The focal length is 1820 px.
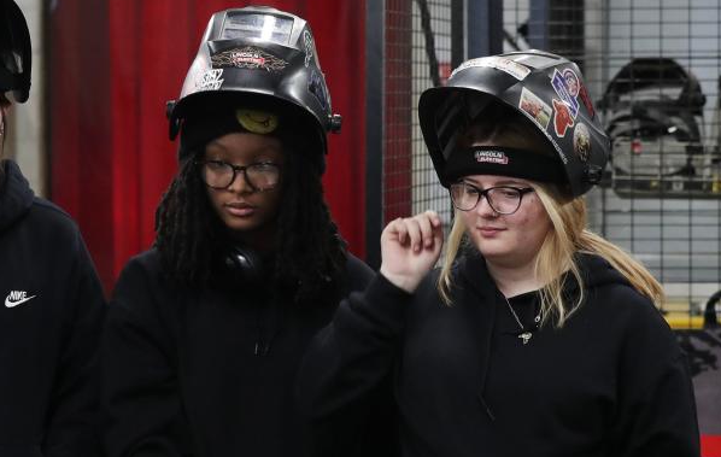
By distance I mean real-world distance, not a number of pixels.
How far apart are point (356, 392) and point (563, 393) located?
335 mm

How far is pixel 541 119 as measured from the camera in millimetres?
2901

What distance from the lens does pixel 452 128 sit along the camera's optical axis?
10.2ft

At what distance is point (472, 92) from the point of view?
2.99m

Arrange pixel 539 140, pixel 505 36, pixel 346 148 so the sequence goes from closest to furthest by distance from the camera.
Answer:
pixel 539 140 < pixel 505 36 < pixel 346 148

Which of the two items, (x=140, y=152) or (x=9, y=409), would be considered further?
(x=140, y=152)

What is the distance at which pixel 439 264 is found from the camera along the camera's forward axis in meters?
3.09

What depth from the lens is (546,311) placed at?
2.86 metres

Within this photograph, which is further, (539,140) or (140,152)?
(140,152)

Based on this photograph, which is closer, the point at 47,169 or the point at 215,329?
the point at 215,329

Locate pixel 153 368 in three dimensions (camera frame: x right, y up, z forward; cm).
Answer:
(-35, -24, 306)

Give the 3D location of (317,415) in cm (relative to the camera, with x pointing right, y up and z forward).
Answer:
(-7, -30, 295)

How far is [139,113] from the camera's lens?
299 inches

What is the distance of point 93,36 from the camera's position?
25.1 ft

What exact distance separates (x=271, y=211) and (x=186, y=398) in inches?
13.8

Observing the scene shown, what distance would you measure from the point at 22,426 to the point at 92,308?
264 mm

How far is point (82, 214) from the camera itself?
301 inches

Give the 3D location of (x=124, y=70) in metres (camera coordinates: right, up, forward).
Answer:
(-0.99, 0.67, 7.63)

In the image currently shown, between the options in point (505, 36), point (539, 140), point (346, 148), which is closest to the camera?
point (539, 140)

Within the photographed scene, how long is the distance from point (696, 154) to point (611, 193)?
2.25ft

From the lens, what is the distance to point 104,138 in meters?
7.65

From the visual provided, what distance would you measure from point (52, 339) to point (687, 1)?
12.9 feet

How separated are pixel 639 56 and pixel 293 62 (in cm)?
284
